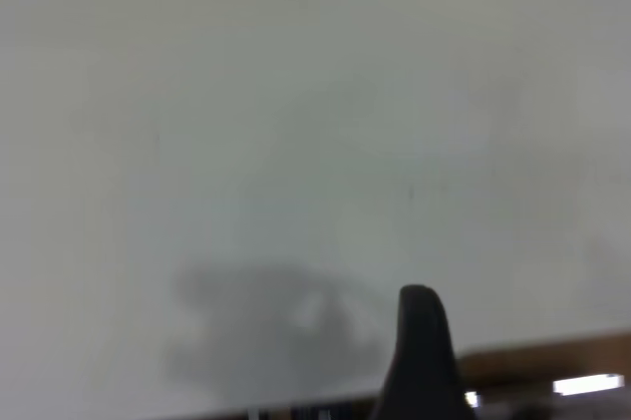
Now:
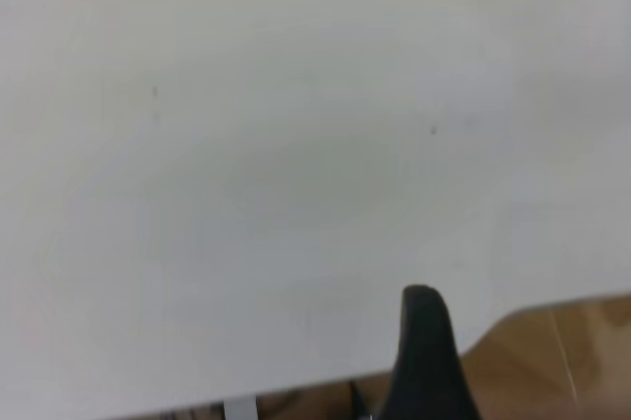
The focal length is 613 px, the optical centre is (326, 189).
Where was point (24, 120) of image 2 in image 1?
[26, 161]
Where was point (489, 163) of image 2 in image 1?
[451, 226]
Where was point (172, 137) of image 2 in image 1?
[169, 186]
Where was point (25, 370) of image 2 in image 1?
[45, 396]
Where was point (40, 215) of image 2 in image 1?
[48, 256]
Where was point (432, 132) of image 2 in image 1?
[405, 194]
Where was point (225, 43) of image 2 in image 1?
[218, 92]
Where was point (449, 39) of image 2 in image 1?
[427, 103]
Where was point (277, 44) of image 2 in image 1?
[268, 97]
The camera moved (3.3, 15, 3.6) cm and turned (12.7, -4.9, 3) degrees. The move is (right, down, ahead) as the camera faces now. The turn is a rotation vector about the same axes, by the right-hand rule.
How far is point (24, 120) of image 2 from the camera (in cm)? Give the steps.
Match in image 1: (26, 161)
Lens distortion: small
With the camera's turn undone = (26, 161) rotated by (-12.7, 4.9, -3) degrees = (87, 311)
Disparity in y = 311 - 120 = 191 px
Pixels from centre = 311 - 189 = 122 px
Depth = (focal length * move down - pixels from centre * move ahead) / disparity = (613 * 15 - 122 * 3.6) / 191 = (9195 - 439.2) / 191 = 8755.8 / 191 = 45.8 cm
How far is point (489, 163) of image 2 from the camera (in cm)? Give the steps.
Match in image 1: (451, 226)
Lens distortion: small
With the camera's turn undone = (451, 226) rotated by (-12.7, 4.9, -3) degrees = (518, 360)
Disparity in y = 360 - 163 = 197 px
Pixels from centre = 360 - 189 = 171 px
Depth = (focal length * move down - pixels from centre * move ahead) / disparity = (613 * 15 - 171 * 3.6) / 197 = (9195 - 615.6) / 197 = 8579.4 / 197 = 43.6 cm
